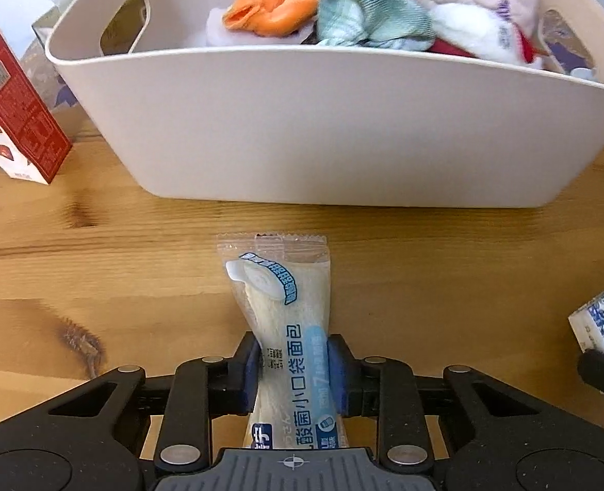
How far is the spot at (453,176) from the bread packet at (290,336) (mm)? Number only. If it isn't there, say "can't see it".

117

the depth at the shared basket at (347,129) (mm)? Number only. If it isn't there, say "can't see it".

150

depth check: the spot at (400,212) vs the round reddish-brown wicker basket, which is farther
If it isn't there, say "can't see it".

can't see it

If I'm looking through this camera, how far away is the spot at (186,367) (mm)? Number only.

91

Tell me the distance between the camera and the spot at (283,56). Give it in mm. Number only.

114

